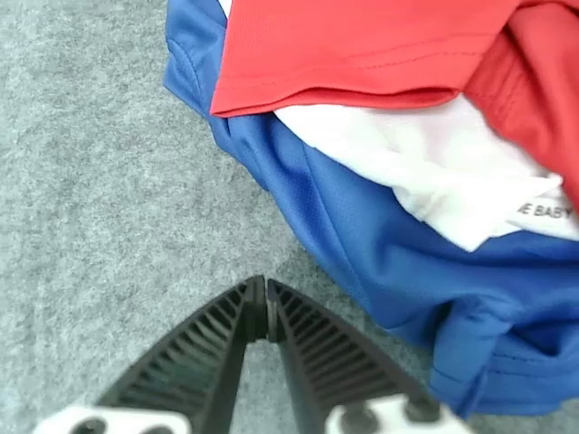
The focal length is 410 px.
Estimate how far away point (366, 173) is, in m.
0.14
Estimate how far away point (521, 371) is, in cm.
14.0
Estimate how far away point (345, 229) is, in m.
0.14
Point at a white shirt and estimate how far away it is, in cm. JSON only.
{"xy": [425, 173], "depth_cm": 13.0}
